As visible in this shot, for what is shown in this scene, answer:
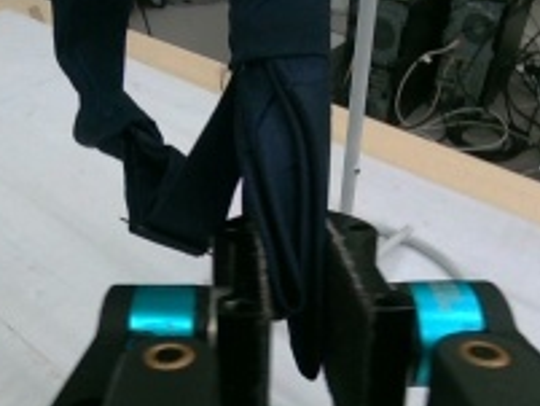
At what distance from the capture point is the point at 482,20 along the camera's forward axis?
1.603 meters

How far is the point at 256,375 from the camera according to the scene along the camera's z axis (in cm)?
8.0

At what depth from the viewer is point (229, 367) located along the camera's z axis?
0.080 meters

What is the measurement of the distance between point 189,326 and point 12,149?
1.204 ft

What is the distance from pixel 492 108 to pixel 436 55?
0.265 meters

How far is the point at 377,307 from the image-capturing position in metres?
0.079

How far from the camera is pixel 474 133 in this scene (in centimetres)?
168.7

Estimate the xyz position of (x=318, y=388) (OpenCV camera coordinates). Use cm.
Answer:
(2.1, 8.2, 25.4)

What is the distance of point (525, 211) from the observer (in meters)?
0.386

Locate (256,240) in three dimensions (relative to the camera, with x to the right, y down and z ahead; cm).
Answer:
(-0.2, 0.7, 10.0)

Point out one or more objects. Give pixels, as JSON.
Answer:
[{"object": "white wire rack", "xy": [361, 68]}, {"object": "dark bow tie", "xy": [278, 95]}]

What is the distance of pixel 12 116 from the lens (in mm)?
436

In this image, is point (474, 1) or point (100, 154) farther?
point (474, 1)

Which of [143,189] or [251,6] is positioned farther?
[143,189]

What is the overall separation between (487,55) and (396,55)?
26.5 cm

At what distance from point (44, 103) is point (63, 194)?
0.128 m

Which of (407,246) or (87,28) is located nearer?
(87,28)

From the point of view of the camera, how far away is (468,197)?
36.5 cm
